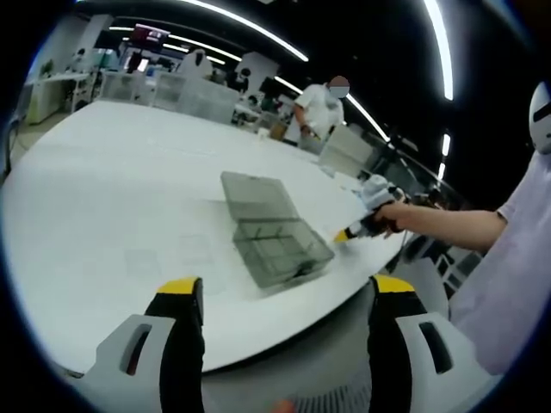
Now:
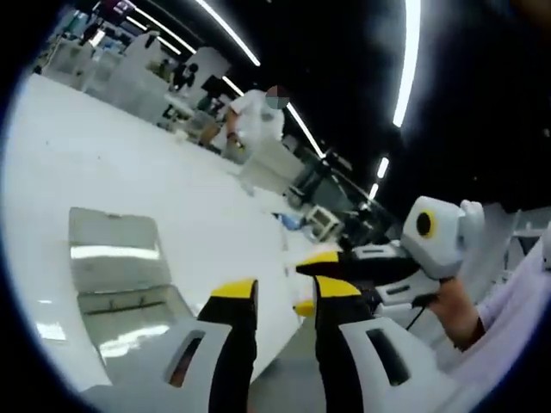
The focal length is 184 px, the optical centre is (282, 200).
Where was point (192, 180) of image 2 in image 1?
[285, 165]
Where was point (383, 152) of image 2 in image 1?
[444, 129]
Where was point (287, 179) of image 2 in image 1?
[359, 163]
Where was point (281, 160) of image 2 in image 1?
[353, 145]
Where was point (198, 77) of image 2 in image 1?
[251, 80]
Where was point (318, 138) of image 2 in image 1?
[380, 121]
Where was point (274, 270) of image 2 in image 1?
hidden
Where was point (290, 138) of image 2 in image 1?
[354, 126]
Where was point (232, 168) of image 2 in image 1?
[311, 157]
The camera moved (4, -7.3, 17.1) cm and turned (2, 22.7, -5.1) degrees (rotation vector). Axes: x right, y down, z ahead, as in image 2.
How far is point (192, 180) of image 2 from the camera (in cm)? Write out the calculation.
Match in image 1: (285, 165)
Lens distortion: too large to triangulate
Depth by eye ≈ 68.0 cm
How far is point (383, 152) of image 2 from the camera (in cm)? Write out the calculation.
Match in image 1: (444, 129)
Lens distortion: too large to triangulate
Depth by eye ≈ 375.6 cm
